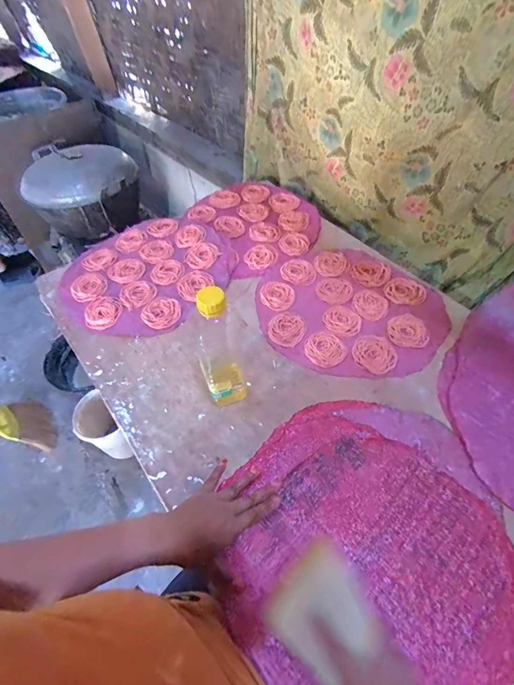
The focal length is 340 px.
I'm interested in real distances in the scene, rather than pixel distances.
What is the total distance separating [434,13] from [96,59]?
1.833 metres

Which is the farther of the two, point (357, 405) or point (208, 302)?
point (357, 405)

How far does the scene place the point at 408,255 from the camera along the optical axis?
824mm

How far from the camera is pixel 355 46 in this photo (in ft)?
2.144

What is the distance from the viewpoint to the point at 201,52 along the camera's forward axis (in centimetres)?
114.2

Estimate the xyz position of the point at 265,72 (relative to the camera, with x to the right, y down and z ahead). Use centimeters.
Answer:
(2.1, -67.0, 85.4)

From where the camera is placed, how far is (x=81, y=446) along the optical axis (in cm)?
158.0

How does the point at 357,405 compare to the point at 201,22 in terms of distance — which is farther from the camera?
the point at 201,22

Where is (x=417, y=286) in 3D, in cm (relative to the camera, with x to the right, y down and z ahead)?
(33.3, -11.6, 71.2)

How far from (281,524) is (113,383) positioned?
36.8 cm

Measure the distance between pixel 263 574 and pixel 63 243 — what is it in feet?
5.263

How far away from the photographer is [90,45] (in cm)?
166.9

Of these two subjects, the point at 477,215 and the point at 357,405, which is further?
the point at 477,215

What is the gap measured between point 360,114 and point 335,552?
79.8cm

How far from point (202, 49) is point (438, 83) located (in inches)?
34.93

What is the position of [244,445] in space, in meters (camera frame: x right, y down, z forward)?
(-0.020, 0.160, 0.537)

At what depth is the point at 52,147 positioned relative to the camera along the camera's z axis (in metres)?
1.525

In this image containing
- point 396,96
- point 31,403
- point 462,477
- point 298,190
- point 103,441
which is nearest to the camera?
point 462,477

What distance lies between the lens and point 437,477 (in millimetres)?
483

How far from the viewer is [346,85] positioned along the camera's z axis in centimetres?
70.6

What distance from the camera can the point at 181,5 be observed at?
110.7cm

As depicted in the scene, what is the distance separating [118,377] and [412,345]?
0.537 m

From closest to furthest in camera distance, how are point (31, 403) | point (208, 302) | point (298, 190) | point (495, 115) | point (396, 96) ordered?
point (208, 302) < point (495, 115) < point (396, 96) < point (298, 190) < point (31, 403)
